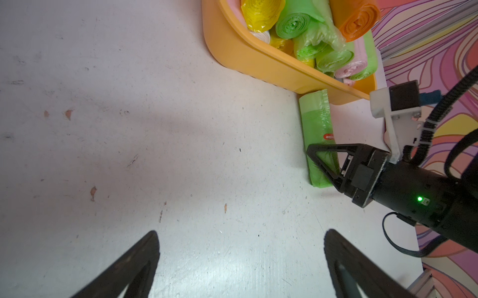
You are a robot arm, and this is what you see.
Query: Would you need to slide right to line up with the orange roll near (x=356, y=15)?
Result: yes
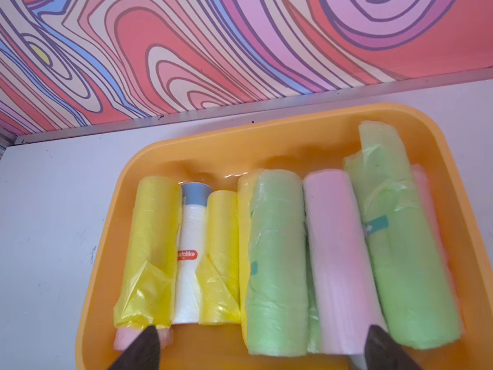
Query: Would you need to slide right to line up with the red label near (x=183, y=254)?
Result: no
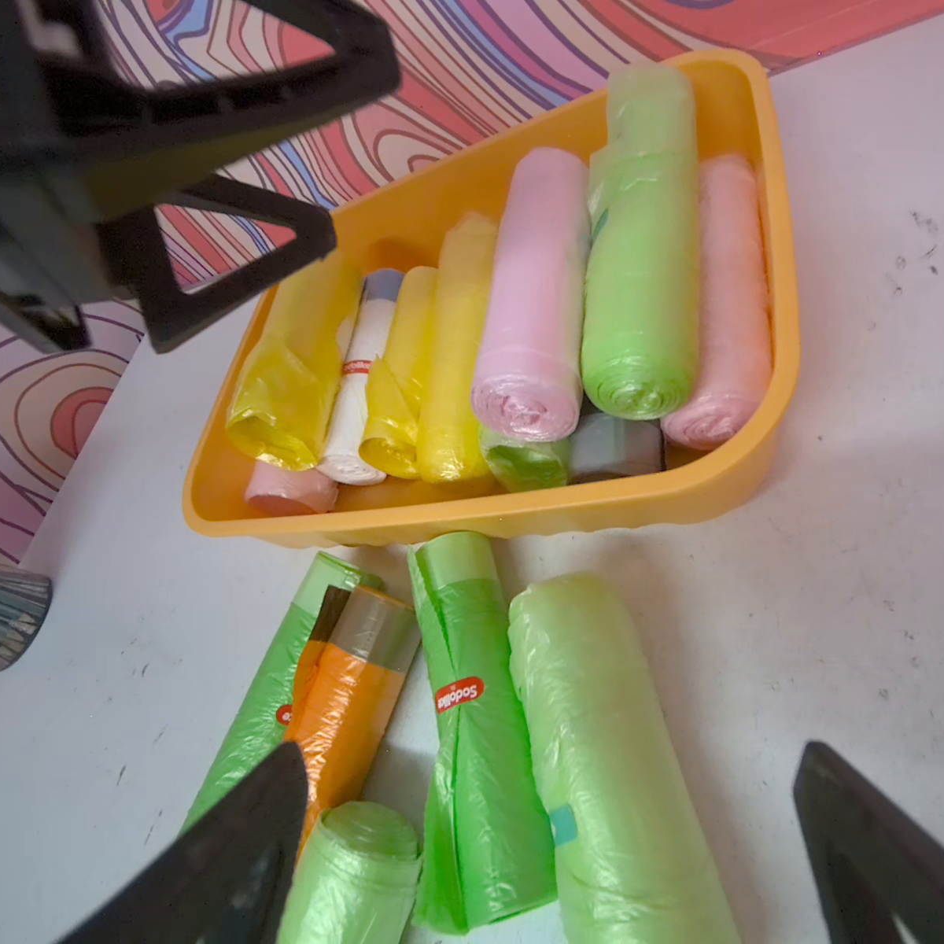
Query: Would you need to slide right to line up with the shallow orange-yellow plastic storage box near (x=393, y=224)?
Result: no
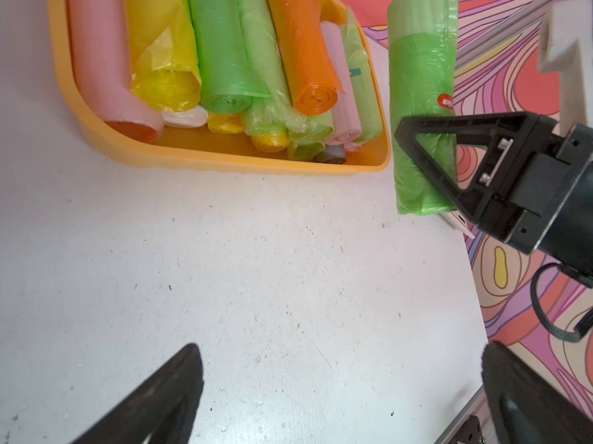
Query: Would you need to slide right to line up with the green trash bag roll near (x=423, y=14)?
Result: yes
